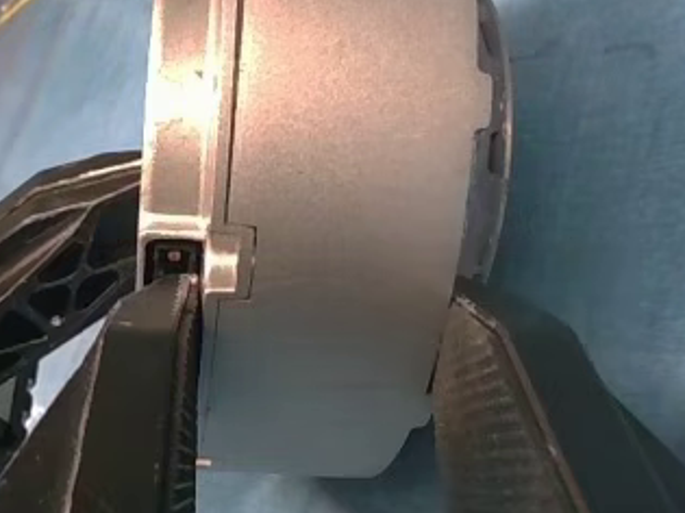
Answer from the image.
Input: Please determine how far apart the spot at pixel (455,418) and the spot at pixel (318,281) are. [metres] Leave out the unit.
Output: 0.020
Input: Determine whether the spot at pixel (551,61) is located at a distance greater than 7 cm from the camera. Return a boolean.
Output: True
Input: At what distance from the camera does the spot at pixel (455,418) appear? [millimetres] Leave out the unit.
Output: 92
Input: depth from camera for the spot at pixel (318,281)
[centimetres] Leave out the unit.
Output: 9.0
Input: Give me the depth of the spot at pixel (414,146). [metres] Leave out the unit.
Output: 0.089
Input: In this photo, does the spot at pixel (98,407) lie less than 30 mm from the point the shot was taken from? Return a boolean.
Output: False
